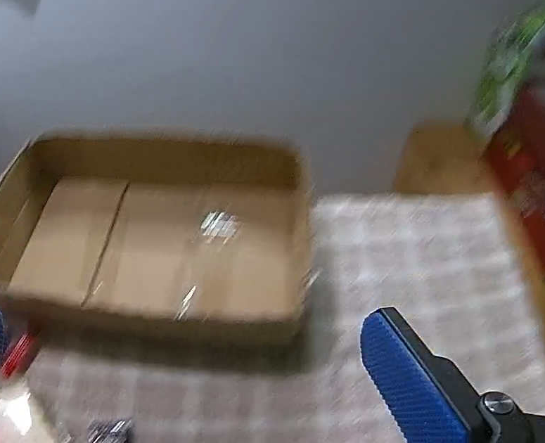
Input: Distance from the empty cardboard box at pixel (155,232) to the surface at (238,254)? Answer in a sentence.
Output: They're about 7.7 cm apart.
Input: What is the depth value of the surface at (85,389)? Tell me briefly.
Output: Depth: 28.1 cm.
